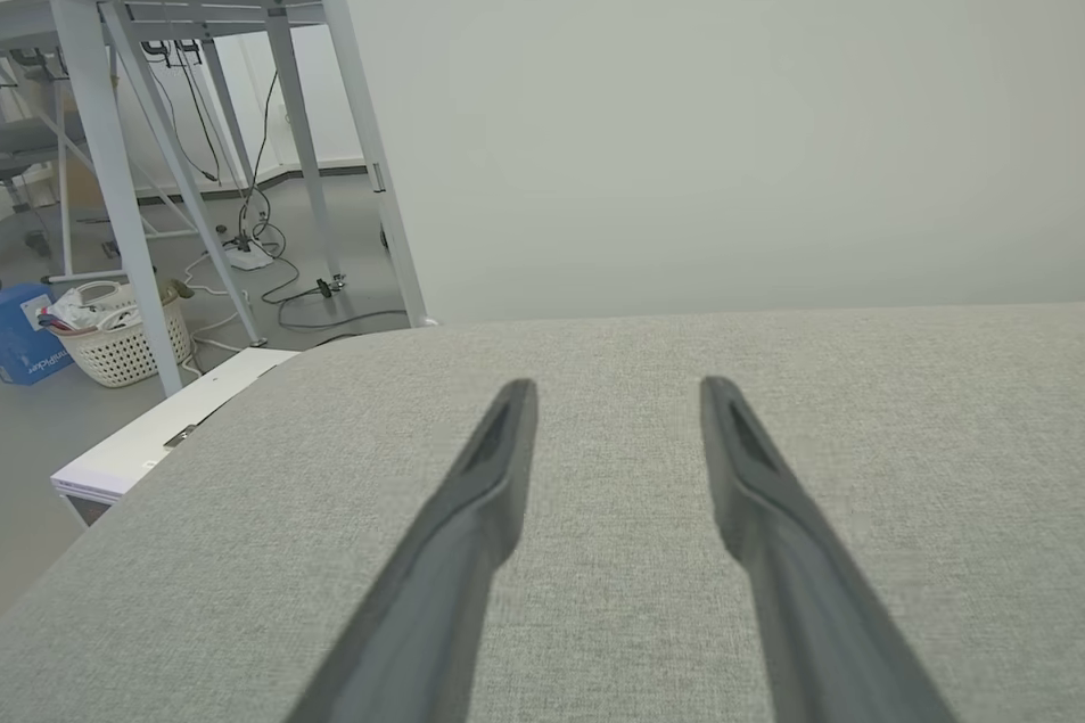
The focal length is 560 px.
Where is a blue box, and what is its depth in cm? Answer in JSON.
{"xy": [10, 331], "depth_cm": 122.7}
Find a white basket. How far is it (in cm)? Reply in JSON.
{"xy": [113, 337], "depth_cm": 115.8}
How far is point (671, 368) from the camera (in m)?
0.39
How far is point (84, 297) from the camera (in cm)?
126.9
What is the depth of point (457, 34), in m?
0.59
